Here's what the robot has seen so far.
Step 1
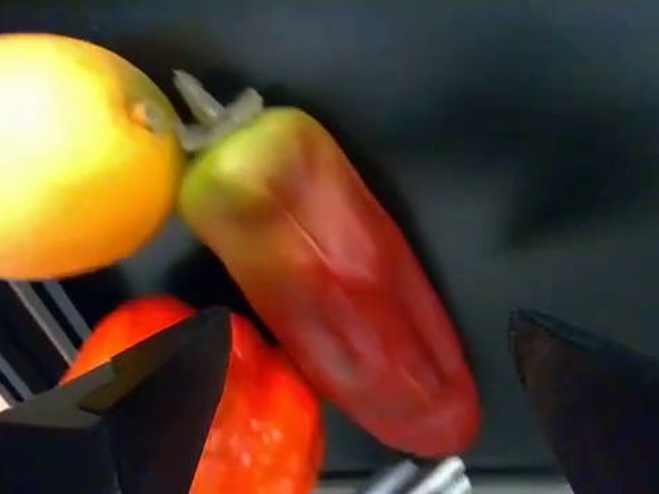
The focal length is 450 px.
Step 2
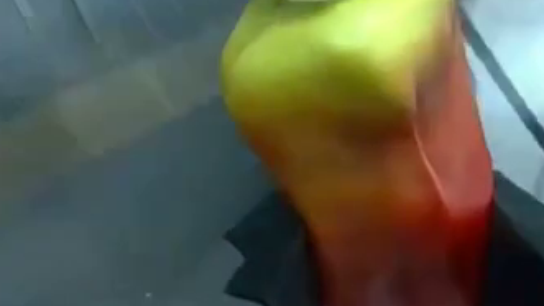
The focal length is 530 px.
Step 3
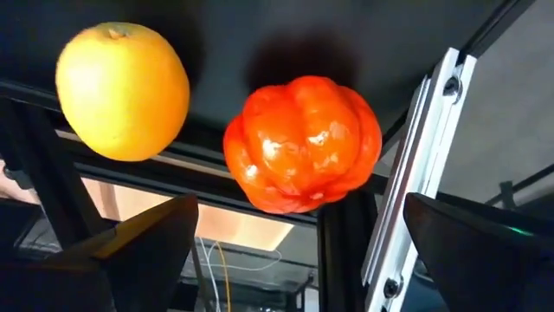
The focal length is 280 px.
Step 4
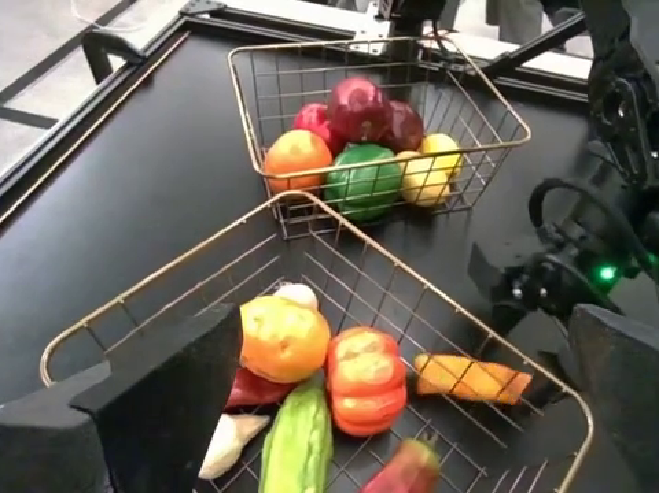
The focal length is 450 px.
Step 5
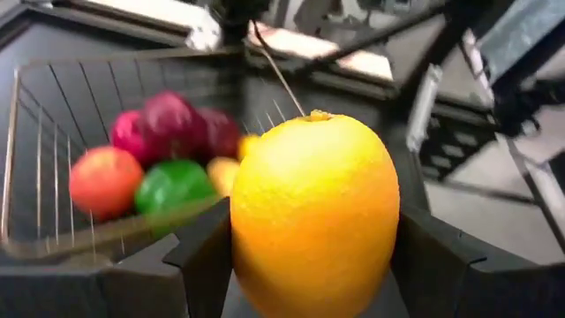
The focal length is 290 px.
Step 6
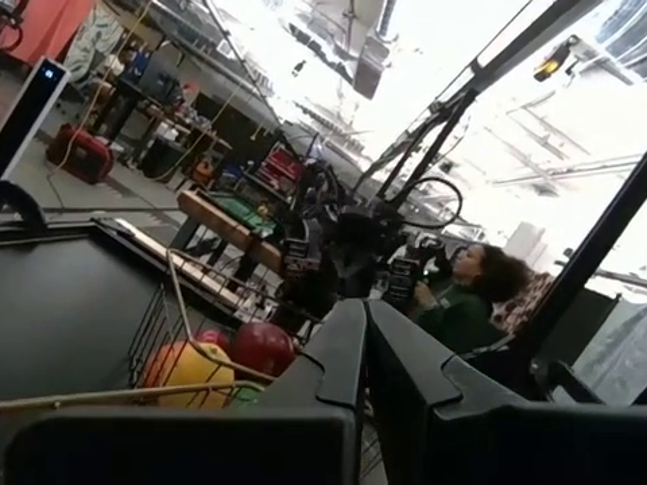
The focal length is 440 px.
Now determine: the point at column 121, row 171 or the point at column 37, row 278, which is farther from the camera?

The point at column 121, row 171 is further away.

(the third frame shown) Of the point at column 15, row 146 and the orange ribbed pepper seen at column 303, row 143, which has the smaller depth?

The orange ribbed pepper seen at column 303, row 143, it seems.

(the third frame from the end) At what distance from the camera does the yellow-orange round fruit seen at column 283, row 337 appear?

Approximately 33 cm.

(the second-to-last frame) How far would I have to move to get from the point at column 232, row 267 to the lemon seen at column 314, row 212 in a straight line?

The distance is about 4 cm.

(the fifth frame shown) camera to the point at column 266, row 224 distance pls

It's roughly 8 cm from the lens.

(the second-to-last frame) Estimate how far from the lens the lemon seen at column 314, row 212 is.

Its depth is about 8 cm.

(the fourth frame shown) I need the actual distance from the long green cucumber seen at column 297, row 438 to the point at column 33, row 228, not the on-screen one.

About 38 cm.

